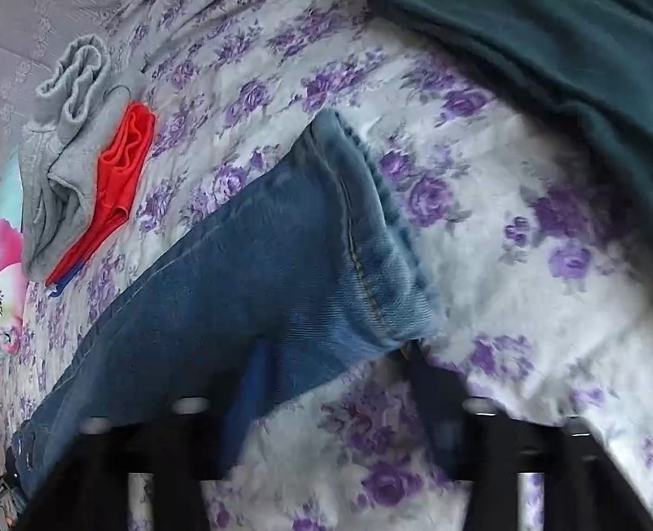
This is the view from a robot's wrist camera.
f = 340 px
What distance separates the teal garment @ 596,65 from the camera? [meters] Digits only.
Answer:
0.085
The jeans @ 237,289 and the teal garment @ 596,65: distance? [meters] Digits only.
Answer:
0.185
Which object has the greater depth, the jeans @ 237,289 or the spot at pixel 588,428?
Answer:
jeans @ 237,289
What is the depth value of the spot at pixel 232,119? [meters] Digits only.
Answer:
0.220
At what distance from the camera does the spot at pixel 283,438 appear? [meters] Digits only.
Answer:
0.128
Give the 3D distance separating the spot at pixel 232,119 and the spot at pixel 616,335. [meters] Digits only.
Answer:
0.251
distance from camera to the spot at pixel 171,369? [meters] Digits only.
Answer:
0.150
